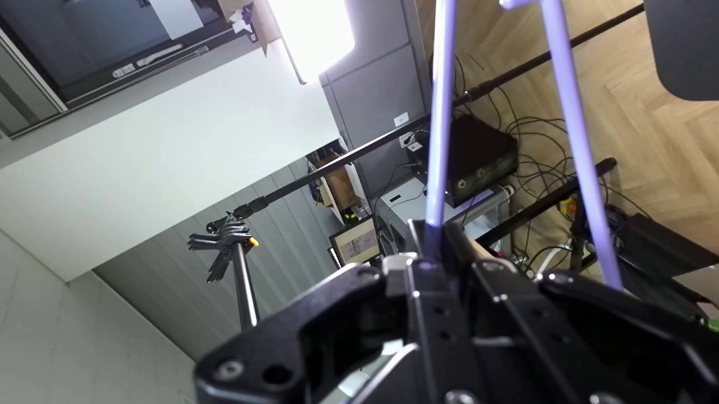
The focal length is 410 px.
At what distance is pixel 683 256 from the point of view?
1717mm

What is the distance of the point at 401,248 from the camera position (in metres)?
2.906

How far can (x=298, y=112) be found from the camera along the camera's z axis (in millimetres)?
2700

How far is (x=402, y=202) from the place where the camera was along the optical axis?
2.889m

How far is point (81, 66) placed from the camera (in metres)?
2.623

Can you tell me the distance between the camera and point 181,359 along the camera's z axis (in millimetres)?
3737

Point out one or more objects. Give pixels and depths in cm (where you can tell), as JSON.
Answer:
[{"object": "rack pole", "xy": [370, 147], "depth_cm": 109.8}, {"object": "thin blue-violet hanger", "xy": [440, 112]}]

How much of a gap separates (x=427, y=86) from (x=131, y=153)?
2012mm

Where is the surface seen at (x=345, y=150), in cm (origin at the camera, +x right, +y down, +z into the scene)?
(-10.0, -38.1, 305.7)

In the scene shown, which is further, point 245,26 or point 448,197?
point 448,197

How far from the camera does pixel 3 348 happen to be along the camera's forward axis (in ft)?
6.330

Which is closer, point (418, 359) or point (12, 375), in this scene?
point (418, 359)

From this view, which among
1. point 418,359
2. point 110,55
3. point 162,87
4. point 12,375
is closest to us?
point 418,359

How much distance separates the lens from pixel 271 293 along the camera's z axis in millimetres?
4026

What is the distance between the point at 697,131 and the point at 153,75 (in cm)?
282.0

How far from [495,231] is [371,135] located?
57.40 inches

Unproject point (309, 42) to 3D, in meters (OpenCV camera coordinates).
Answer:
(-0.155, -0.493, 1.279)

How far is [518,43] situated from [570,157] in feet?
2.147
